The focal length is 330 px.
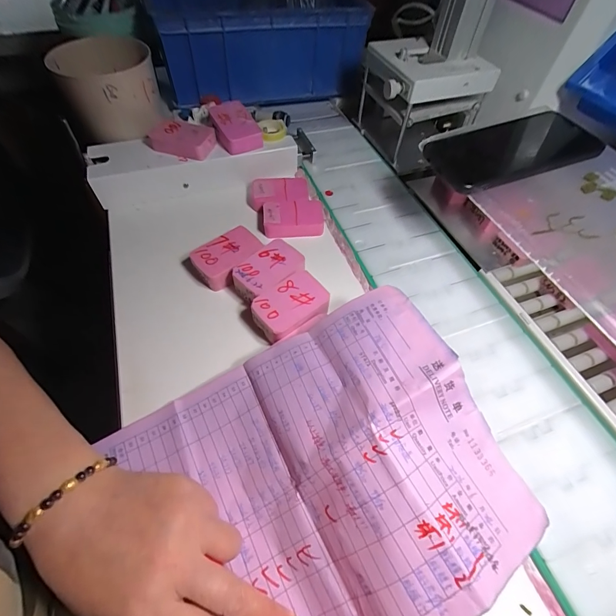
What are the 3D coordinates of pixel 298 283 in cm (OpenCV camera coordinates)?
(-1.0, -2.4, 32.8)

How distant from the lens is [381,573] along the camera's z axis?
0.196 meters

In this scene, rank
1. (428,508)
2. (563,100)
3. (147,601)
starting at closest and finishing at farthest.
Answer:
(147,601)
(428,508)
(563,100)

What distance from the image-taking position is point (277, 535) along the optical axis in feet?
0.773

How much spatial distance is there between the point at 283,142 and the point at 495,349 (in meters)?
0.360

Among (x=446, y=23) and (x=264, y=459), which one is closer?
(x=264, y=459)

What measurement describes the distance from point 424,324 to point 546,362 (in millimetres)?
159

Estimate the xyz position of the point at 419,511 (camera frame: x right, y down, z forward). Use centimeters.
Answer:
(6.7, 12.1, 19.8)

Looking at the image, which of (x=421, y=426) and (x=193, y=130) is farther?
(x=193, y=130)

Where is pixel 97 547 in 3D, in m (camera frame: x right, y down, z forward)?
(-0.115, 0.130, 0.181)

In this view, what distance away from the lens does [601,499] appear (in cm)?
25.1

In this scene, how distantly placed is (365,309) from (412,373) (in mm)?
66

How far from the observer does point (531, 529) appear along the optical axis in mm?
207

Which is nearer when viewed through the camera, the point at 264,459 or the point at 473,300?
the point at 264,459

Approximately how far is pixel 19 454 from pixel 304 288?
0.239 m

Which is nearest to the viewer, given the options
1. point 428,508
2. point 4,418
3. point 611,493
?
point 428,508

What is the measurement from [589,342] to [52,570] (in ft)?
1.519

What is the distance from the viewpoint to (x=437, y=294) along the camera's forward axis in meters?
0.353

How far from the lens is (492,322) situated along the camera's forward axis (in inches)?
13.23

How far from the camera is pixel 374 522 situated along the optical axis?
20.2 centimetres

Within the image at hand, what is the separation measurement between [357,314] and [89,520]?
21.7 cm

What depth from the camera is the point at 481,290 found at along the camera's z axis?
361 mm

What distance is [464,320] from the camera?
33.6 centimetres
